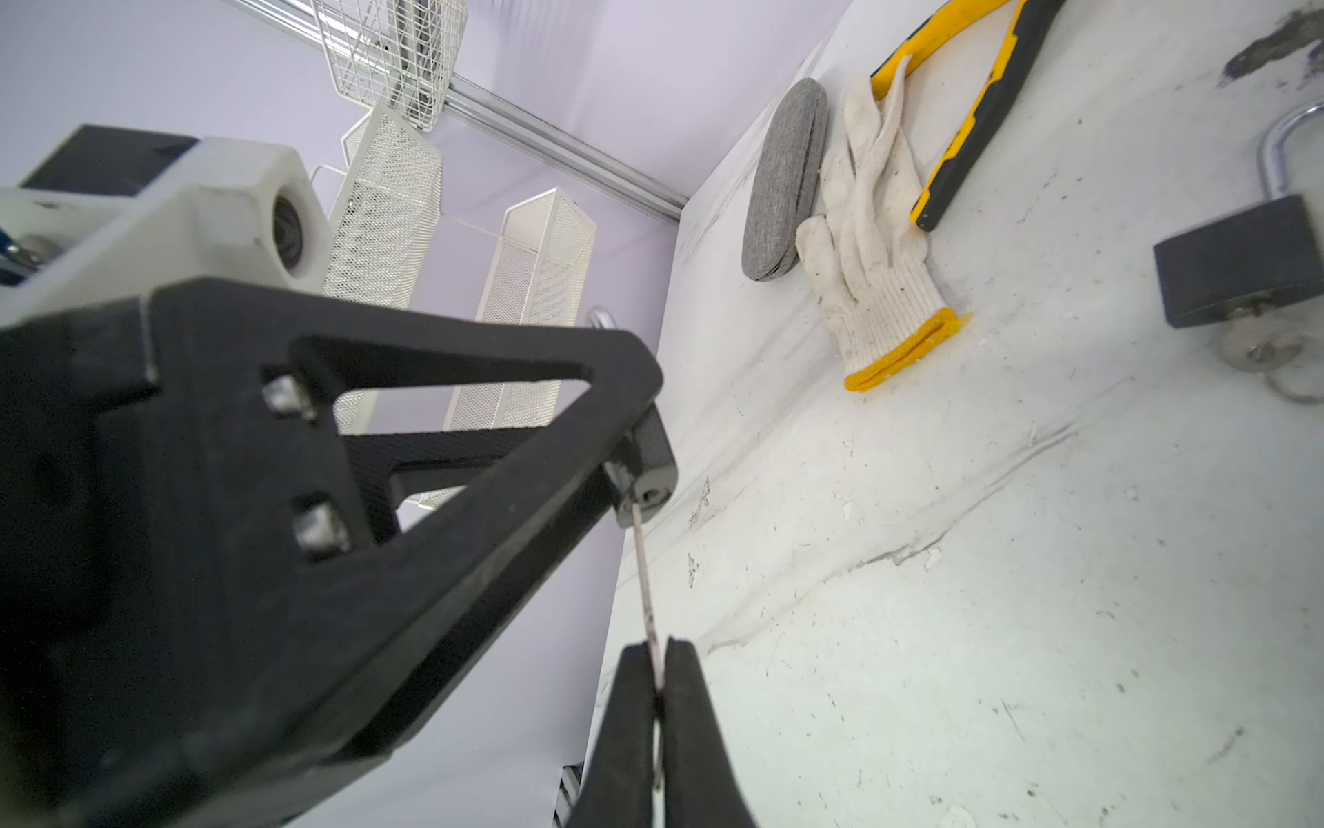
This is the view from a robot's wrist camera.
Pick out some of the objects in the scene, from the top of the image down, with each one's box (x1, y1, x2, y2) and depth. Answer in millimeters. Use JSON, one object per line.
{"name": "yellow and black pliers", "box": [872, 0, 1065, 230], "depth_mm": 225}
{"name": "white work glove", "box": [796, 57, 963, 391], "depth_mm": 285}
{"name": "gray fabric case", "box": [742, 78, 830, 281], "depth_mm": 366}
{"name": "white mesh basket", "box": [323, 102, 443, 434], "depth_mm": 482}

